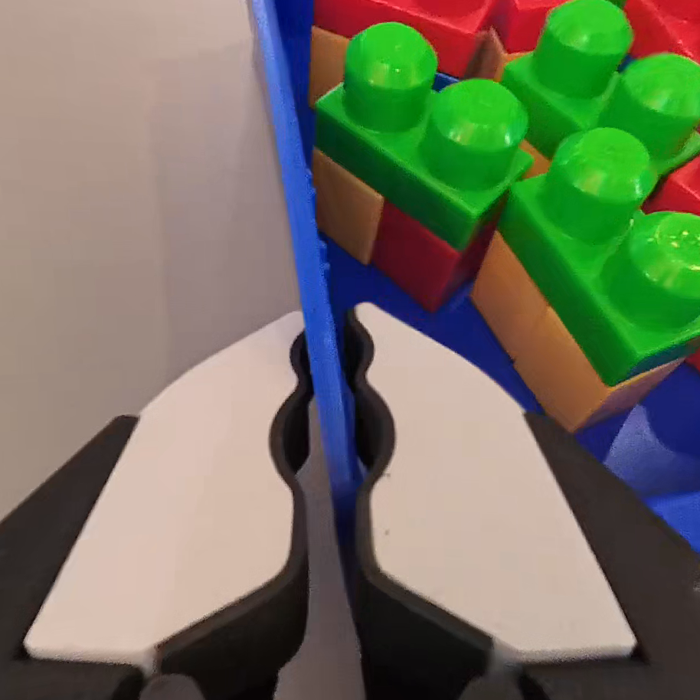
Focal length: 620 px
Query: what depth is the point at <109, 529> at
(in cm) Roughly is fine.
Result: 8
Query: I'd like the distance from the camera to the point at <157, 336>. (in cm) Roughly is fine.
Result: 22
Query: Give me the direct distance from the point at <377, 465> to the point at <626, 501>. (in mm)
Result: 38
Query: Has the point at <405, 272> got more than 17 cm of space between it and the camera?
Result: Yep.
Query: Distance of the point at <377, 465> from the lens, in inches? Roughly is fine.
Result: 4
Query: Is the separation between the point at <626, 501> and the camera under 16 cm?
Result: Yep.
